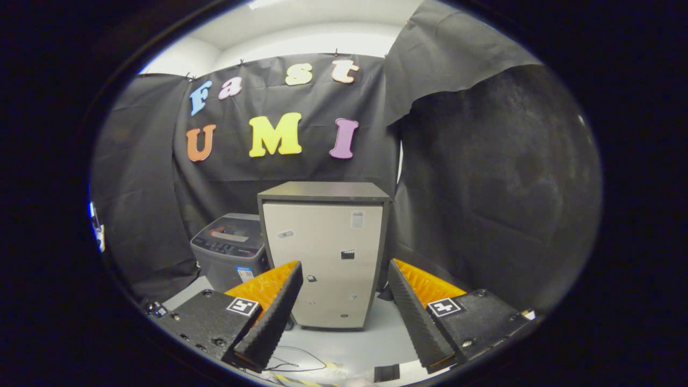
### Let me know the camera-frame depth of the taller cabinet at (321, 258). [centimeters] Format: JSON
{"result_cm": 35.5}

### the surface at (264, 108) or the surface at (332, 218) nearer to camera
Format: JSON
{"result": "surface at (332, 218)"}

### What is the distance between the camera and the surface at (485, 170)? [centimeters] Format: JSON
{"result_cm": 41.9}

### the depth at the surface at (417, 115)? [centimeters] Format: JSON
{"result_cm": 72.7}

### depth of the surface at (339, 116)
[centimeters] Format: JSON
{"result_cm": 85.7}

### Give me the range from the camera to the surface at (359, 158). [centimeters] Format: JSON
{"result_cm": 92.8}

